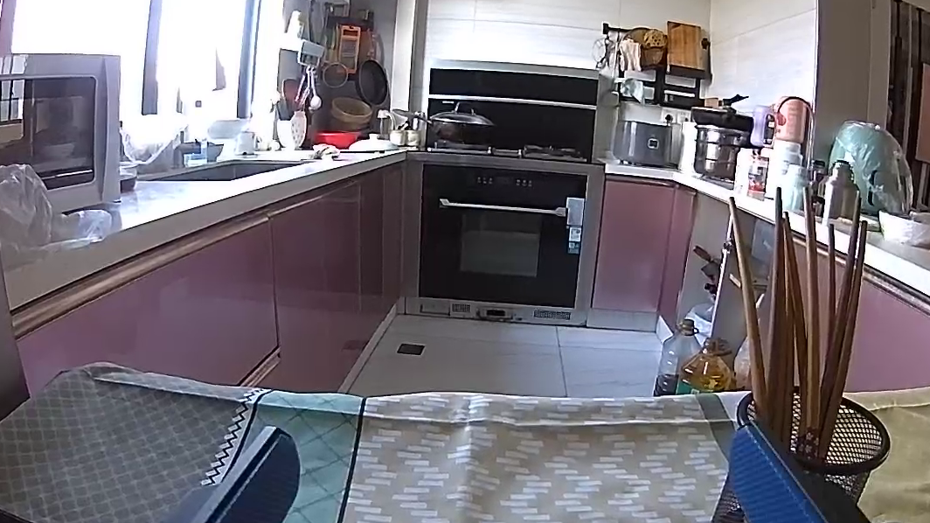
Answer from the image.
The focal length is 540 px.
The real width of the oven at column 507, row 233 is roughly 83 cm.
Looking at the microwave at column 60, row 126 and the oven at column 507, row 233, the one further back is the oven.
